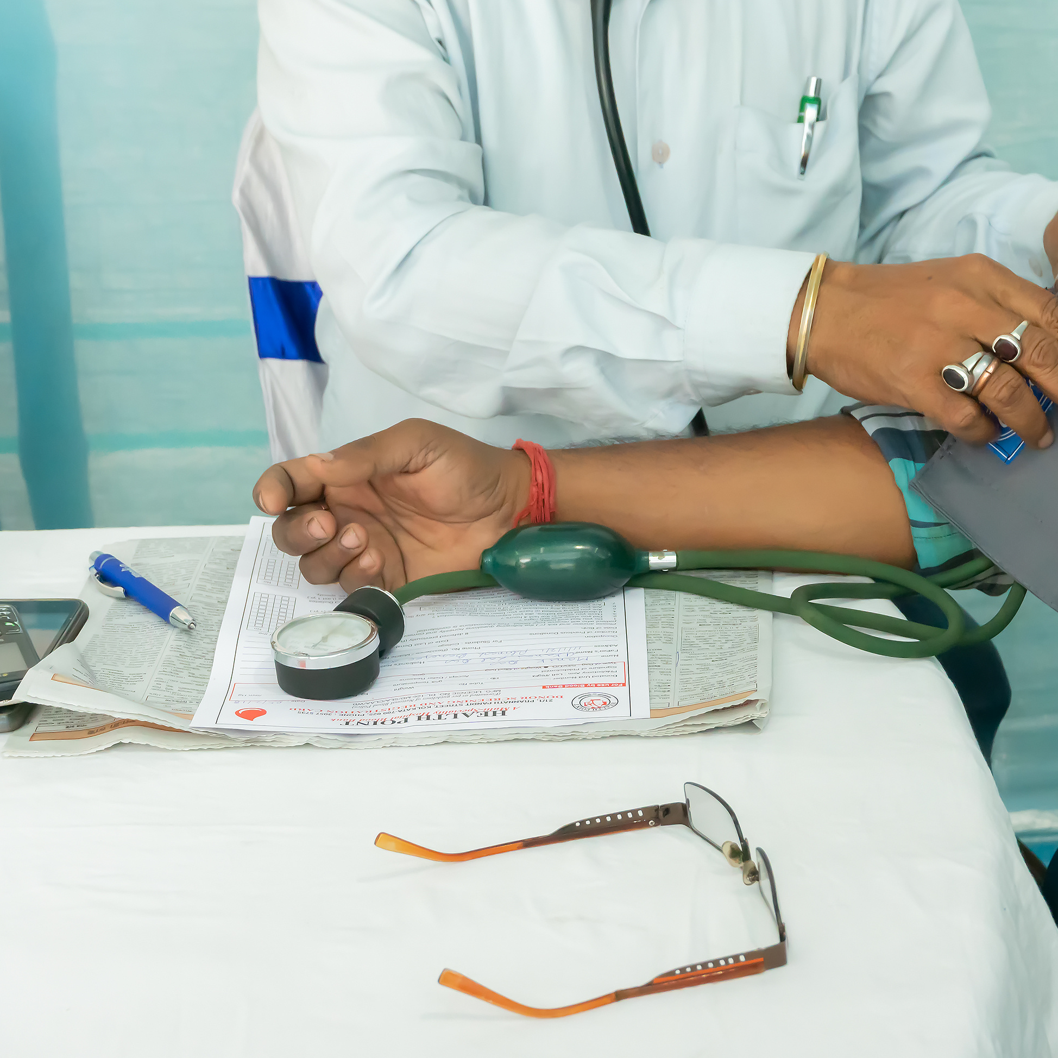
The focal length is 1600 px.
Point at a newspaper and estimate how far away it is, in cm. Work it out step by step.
Location: (174, 667)
Opposite edges: (24, 680), (767, 667)
Apparent size = √((767 - 24)² + (680 - 667)²) = 743 px
Actual size ≈ 31.9 cm
Distance = focal length · actual size / apparent size = 1600 · 31.9 / 743 = 68.7 cm
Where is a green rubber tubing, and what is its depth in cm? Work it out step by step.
Location: (809, 597)
Opposite edges: (398, 587), (1014, 612)
Apparent size = √((1014 - 398)² + (612 - 587)²) = 617 px
Actual size ≈ 28.6 cm
Distance = focal length · actual size / apparent size = 1600 · 28.6 / 617 = 74.2 cm
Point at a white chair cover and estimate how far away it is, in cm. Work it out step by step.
Location: (279, 298)
Opposite edges: (253, 112), (302, 454)
Apparent size = √((302 - 253)² + (454 - 112)²) = 345 px
Actual size ≈ 24.8 cm
Distance = focal length · actual size / apparent size = 1600 · 24.8 / 345 = 115.0 cm
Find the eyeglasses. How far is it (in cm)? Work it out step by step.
Location: (633, 819)
Opposite edges: (376, 845), (773, 884)
Apparent size = √((773 - 376)² + (884 - 845)²) = 399 px
Actual size ≈ 14.7 cm
Distance = focal length · actual size / apparent size = 1600 · 14.7 / 399 = 58.9 cm
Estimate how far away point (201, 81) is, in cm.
132.7
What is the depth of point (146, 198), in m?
1.362
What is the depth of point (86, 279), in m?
1.389
